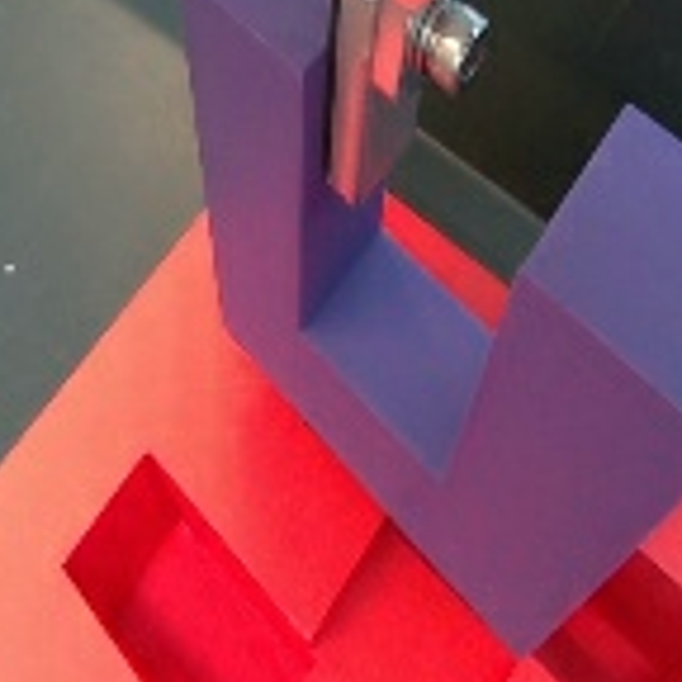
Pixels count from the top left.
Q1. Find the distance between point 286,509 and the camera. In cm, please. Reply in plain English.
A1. The camera is separated from point 286,509 by 20.8 cm.

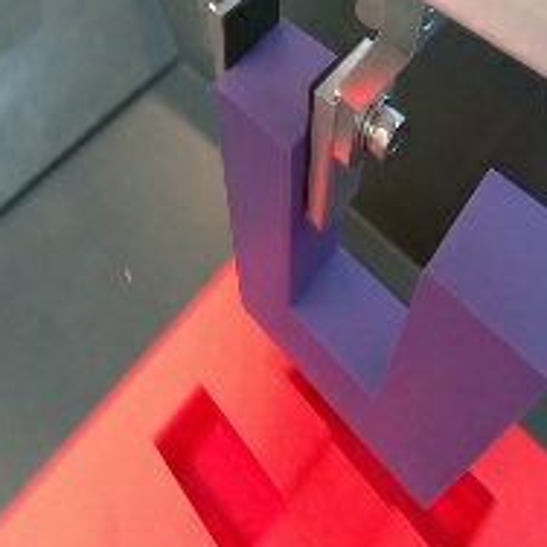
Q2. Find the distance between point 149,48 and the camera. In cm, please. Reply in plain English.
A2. The camera is separated from point 149,48 by 43.6 cm.

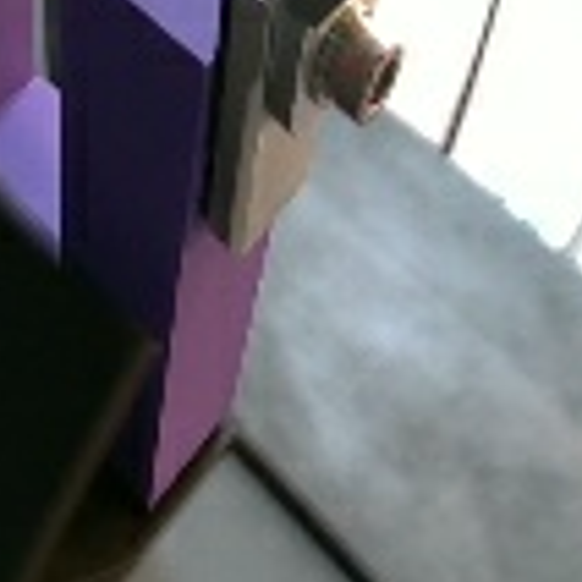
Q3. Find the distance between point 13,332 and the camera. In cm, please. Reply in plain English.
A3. The camera is separated from point 13,332 by 14.1 cm.

